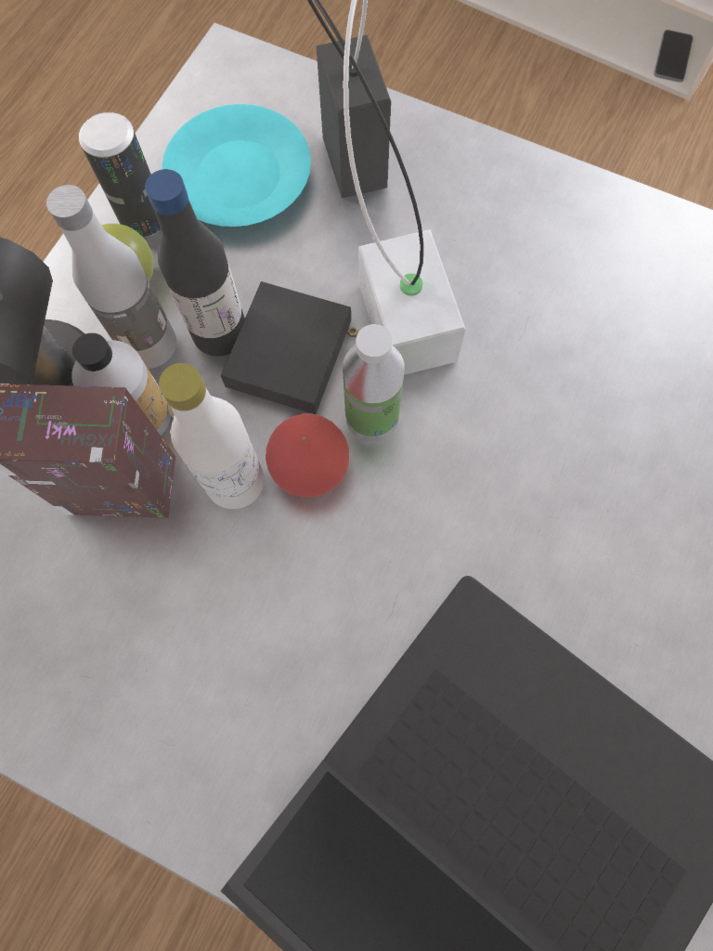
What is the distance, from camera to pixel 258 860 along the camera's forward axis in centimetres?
49.2

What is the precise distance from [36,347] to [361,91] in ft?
1.31

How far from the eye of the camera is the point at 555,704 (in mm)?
662

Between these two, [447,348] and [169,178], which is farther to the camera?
[447,348]

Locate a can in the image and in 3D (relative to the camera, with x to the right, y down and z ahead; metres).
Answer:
(120, 170), at (-0.233, -0.301, 0.728)

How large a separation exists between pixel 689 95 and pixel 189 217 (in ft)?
5.15

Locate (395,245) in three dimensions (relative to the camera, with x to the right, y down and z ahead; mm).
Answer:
(40, -231, 741)

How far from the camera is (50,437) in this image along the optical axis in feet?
1.90

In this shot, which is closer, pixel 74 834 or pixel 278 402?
pixel 278 402

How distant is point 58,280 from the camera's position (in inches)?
32.16

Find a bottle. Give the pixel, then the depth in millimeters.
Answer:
(372, 384), 637 millimeters

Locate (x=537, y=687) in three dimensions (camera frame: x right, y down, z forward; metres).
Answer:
(0.163, 0.192, 0.667)

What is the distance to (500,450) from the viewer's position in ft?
2.46

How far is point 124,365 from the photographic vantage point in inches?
25.65

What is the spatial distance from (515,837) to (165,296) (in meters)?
0.64

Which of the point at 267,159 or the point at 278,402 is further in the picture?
the point at 267,159

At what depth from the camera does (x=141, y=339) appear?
726 mm

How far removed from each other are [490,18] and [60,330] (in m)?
1.55

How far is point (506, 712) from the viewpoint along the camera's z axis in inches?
26.00
